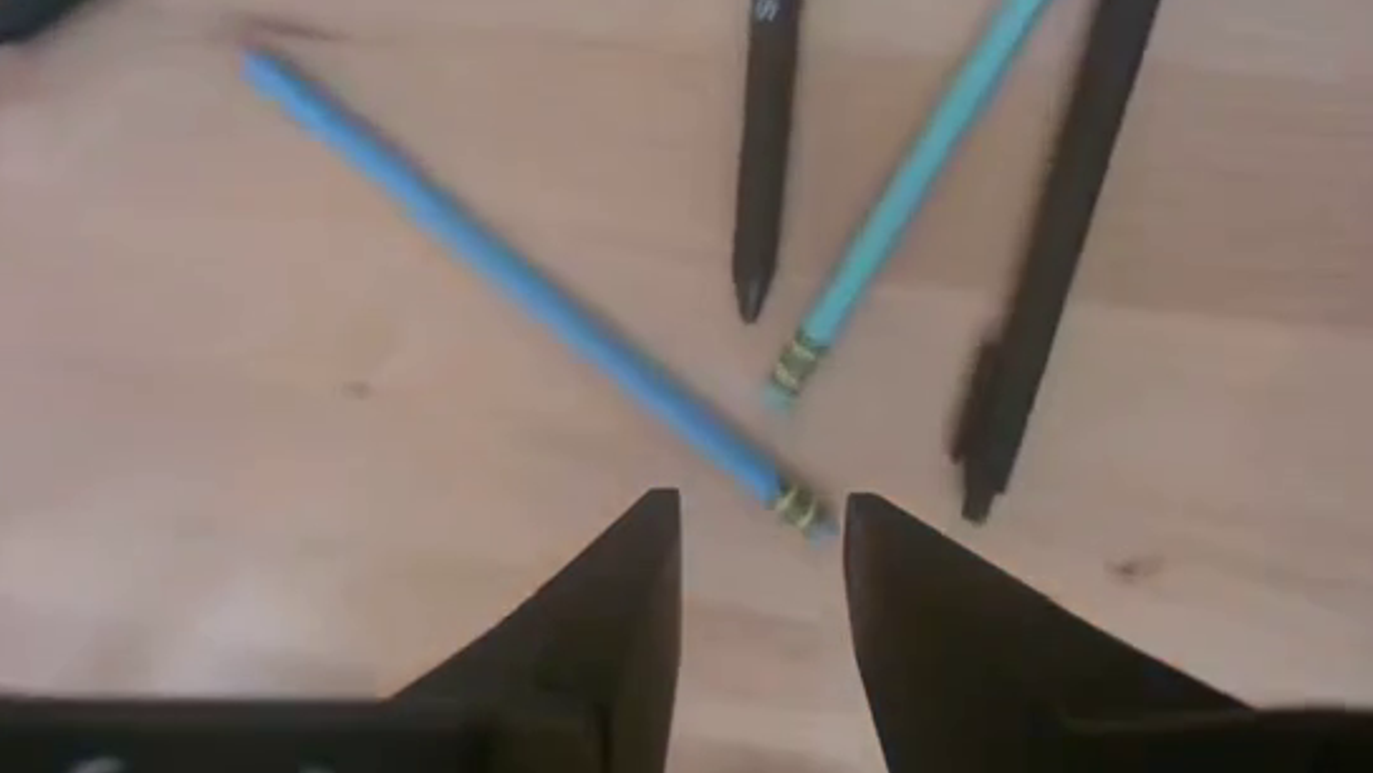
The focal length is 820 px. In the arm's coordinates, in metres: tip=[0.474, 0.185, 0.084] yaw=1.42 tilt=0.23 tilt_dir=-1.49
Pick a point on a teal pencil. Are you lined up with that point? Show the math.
Teal pencil: at (940, 160)
Where the gripper would land: (826, 315)
Error right in the picture ≈ 0.020 m
Error up in the picture ≈ 0.034 m
Picture right, in the arm's axes = (cos(yaw), sin(yaw)) = (cos(1.42), sin(1.42)) = (0.150, 0.989)
Picture up, in the arm's axes = (-sin(yaw), cos(yaw)) = (-0.989, 0.150)
Move = error right × picture right + error up × picture up = 0.020 × (0.150, 0.989) + 0.034 × (-0.989, 0.150) = (-0.031, 0.025) m
New position = tip + move = (0.474, 0.185) + (-0.031, 0.025) = (0.443, 0.210) m
Length of the move = √((-0.031)² + 0.025²) = 0.040 m
Lined up (within 0.02 m)? 0.040 ≥ 0.02, so no
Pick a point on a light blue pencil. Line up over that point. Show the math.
Light blue pencil: at (536, 296)
Where the gripper would land: (826, 315)
Error right in the picture ≈ -0.070 m
Error up in the picture ≈ 0.000 m
Picture right, in the arm's axes = (cos(yaw), sin(yaw)) = (cos(1.42), sin(1.42)) = (0.150, 0.989)
Picture up, in the arm's axes = (-sin(yaw), cos(yaw)) = (-0.989, 0.150)
Move = error right × picture right + error up × picture up = -0.070 × (0.150, 0.989) + 0.000 × (-0.989, 0.150) = (-0.011, -0.069) m
New position = tip + move = (0.474, 0.185) + (-0.011, -0.069) = (0.463, 0.116) m
Length of the move = √((-0.011)² + (-0.069)²) = 0.070 m
Lined up already (within 0.02 m)? 0.070 ≥ 0.02, so no
